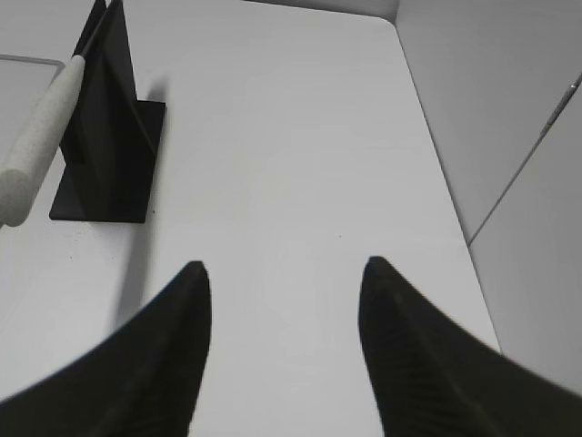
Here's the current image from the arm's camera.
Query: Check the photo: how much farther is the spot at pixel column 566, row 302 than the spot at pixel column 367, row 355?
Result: Looks like 8.0 inches.
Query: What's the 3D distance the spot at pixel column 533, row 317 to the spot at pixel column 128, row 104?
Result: My estimate is 14.9 inches.
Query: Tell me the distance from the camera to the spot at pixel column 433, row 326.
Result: Close to 3.4 inches.
